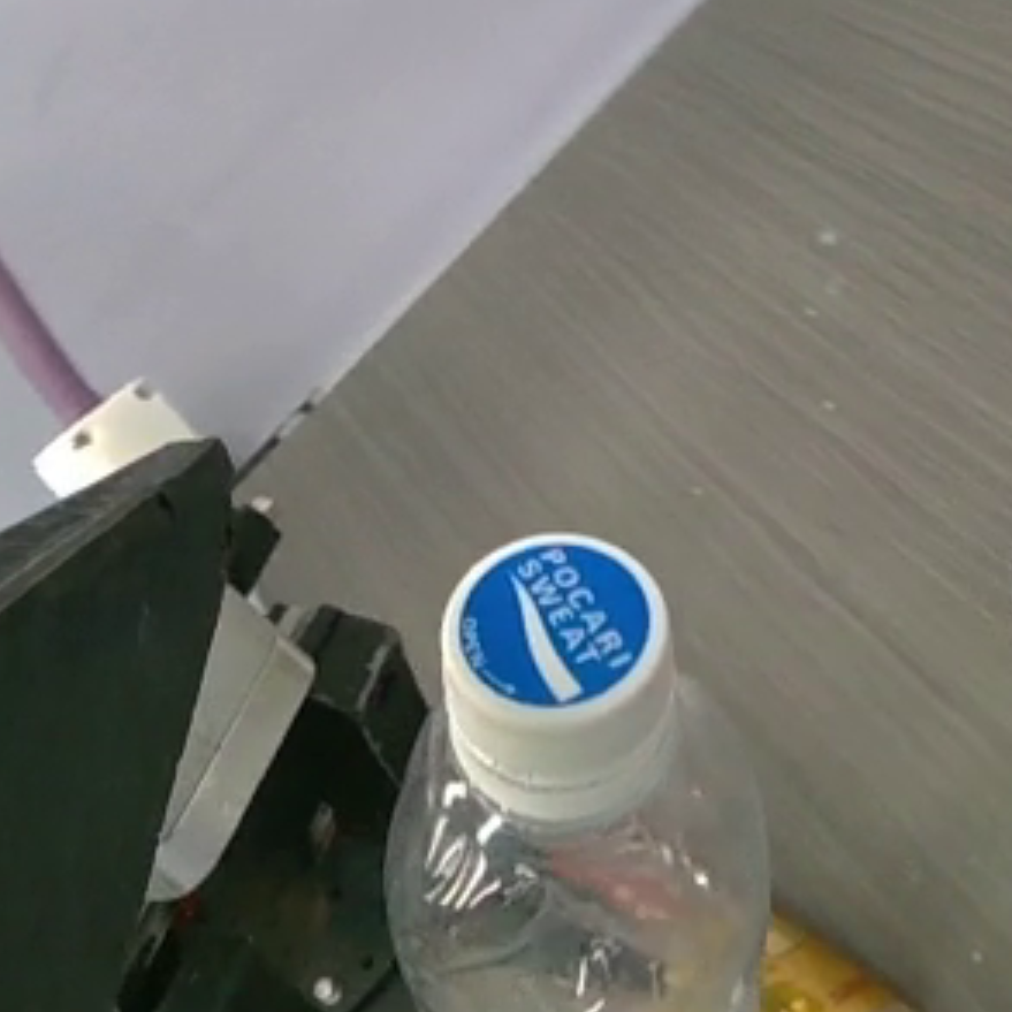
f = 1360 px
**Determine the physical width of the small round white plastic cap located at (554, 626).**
Around 0.029 meters, I'd say.

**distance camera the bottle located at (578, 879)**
Looks like 0.191 meters.

